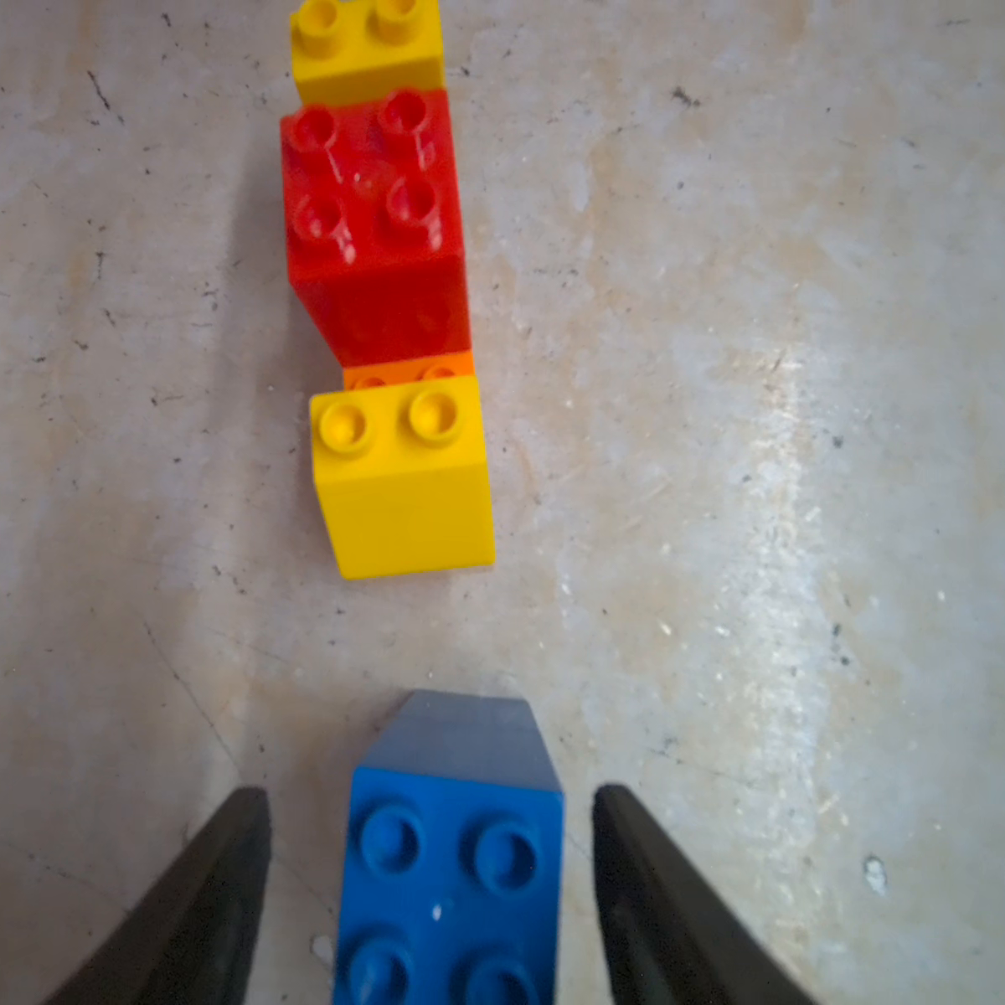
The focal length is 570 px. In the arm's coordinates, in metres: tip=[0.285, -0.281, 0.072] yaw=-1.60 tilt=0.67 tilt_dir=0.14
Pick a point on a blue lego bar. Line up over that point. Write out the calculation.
Blue lego bar: pixel (446, 887)
Where the gripper would land: (425, 815)
Offset right in the picture: about 0.006 m
Offset up in the picture: about -0.001 m
Picture right, in the arm's axes = (cos(yaw), sin(yaw)) = (cos(-1.60), sin(-1.60)) = (-0.029, -1.000)
Picture up, in the arm's axes = (-sin(yaw), cos(yaw)) = (1.000, -0.029)
Move = offset right * picture right + offset up * picture up = 0.006 * (-0.029, -1.000) + (-0.001) * (1.000, -0.029) = (-0.001, -0.006) m
Goal = tip + move = (0.285, -0.281) + (-0.001, -0.006) = (0.284, -0.287) m
Distance to move = sqrt((-0.001)^2 + (-0.006)^2) = 0.006 m
Lined up already (within 0.02 m)? 0.006 < 0.02, so yes
